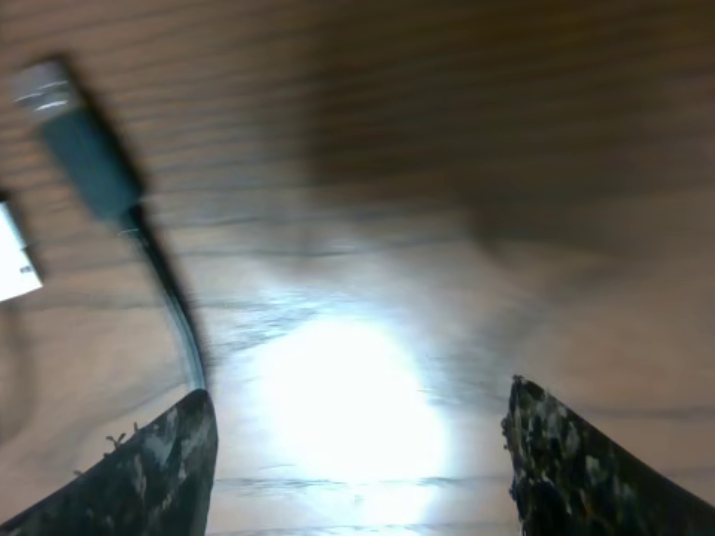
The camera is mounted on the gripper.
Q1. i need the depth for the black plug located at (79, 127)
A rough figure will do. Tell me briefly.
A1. Roughly 5 inches from the viewpoint.

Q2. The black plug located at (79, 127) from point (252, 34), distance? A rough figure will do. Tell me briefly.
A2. They're about 2 inches apart.

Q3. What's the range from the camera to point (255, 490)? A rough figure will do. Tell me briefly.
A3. Roughly 6 inches.

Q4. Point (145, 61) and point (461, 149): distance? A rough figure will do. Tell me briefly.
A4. It comes to 3 inches.

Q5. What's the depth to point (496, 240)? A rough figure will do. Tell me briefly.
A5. Depth: 5 inches.

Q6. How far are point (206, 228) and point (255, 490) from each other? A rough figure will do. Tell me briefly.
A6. roughly 3 inches

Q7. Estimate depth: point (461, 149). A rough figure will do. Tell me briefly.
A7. The camera is 5 inches from point (461, 149).

